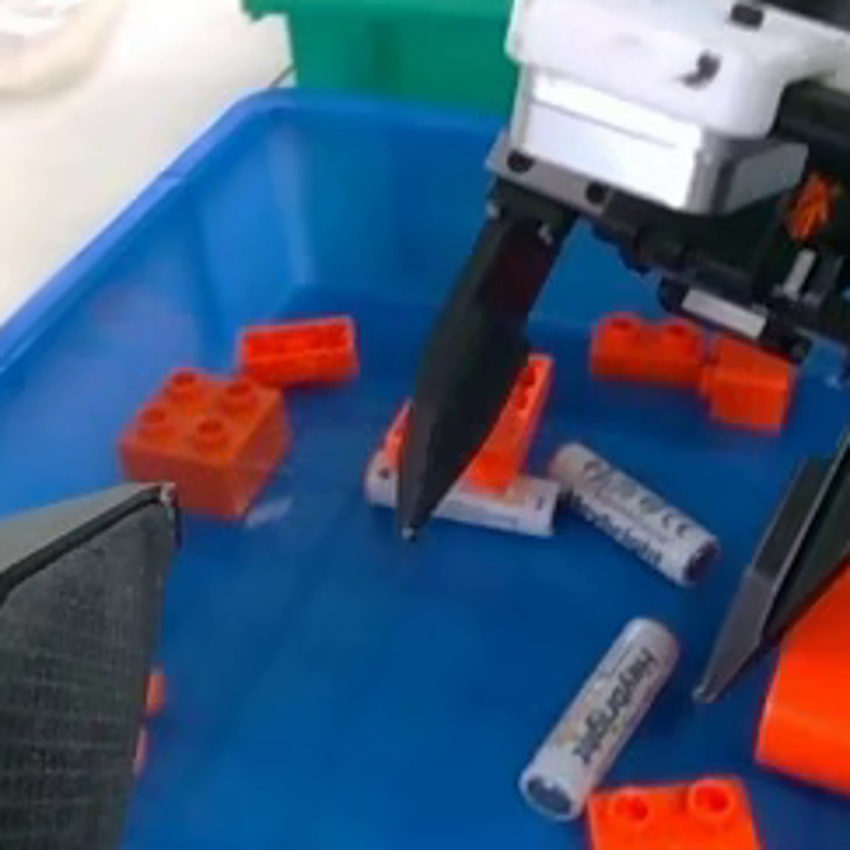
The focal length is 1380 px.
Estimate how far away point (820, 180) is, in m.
0.244
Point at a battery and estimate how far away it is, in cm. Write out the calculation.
Position in the image: (634, 669)
Edges: (540, 809), (660, 628)
Apparent span = √((660 - 540)² + (809 - 628)²) = 217 px
Physical span ≈ 4.5 cm
Distance from the camera = focal length · physical span / apparent span = 1380 · 4.5 / 217 = 28.6 cm
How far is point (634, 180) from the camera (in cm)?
22.1
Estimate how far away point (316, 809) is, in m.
0.265
